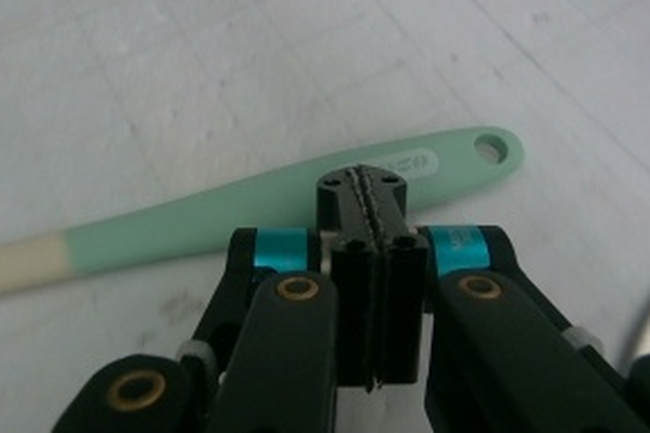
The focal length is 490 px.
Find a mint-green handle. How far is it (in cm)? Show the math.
Pixel: (445, 165)
Opposite edges: (68, 243), (522, 151)
Size in the image = √((522 − 68)² + (243 − 151)²) = 463 px
Physical size ≈ 10.9 cm
Distance from the camera = focal length × physical size ÷ size in the image = 490 × 10.9 ÷ 463 = 11.5 cm
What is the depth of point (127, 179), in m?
0.12
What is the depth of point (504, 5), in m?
0.14
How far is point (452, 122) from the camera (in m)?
0.12
